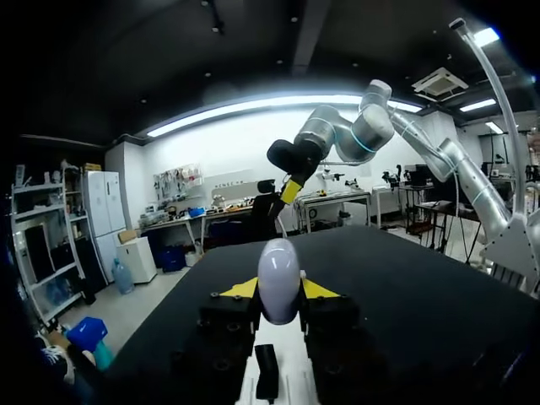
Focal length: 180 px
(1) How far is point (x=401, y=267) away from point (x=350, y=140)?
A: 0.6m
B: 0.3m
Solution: B
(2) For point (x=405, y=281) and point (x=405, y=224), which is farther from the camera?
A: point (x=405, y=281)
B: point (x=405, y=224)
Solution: B
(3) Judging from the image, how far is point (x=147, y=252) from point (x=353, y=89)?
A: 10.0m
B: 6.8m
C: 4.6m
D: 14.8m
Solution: C
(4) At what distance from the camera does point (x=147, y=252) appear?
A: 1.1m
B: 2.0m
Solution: B
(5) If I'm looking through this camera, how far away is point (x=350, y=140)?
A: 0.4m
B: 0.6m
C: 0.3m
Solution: A
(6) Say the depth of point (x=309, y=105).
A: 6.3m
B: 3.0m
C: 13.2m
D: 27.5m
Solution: B
